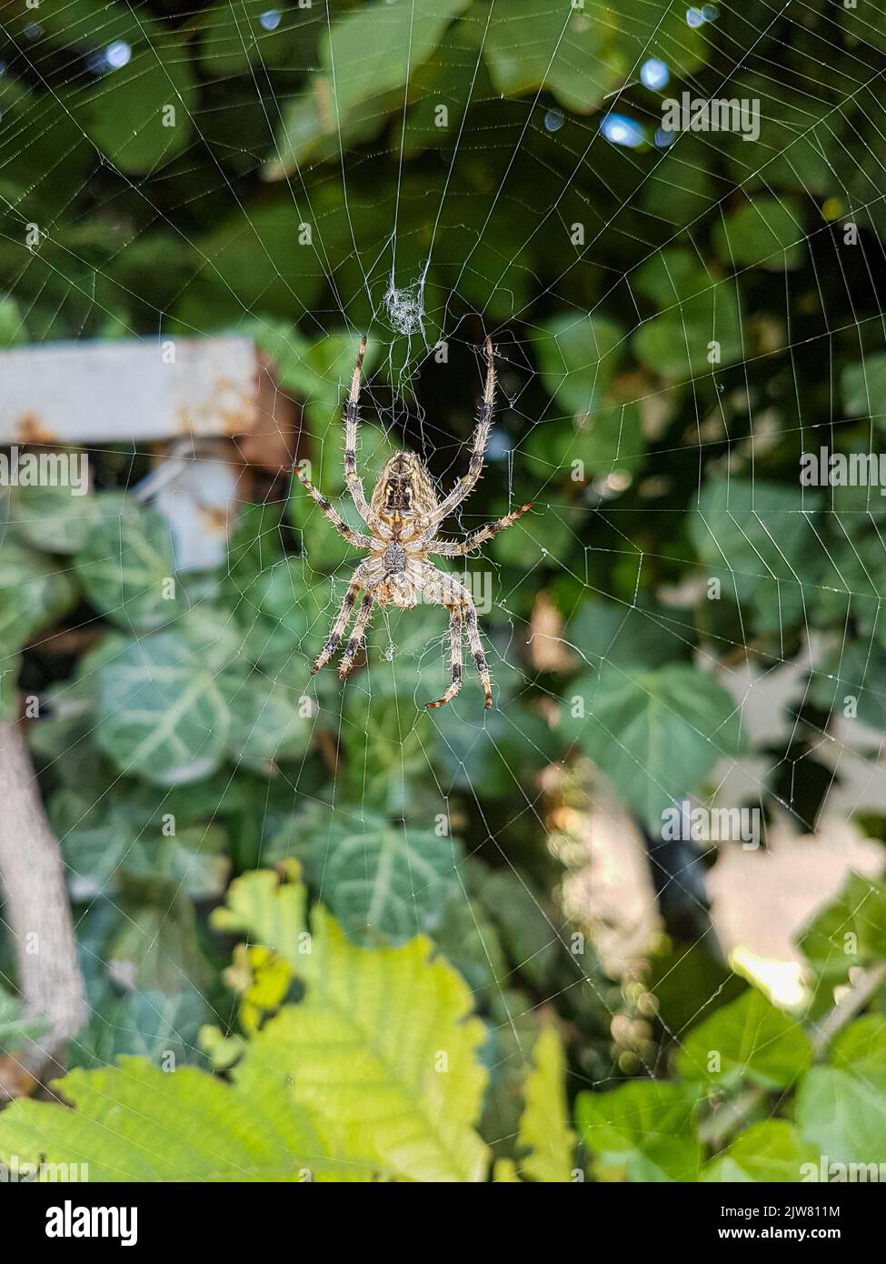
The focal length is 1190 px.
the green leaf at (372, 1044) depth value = 8.1in.
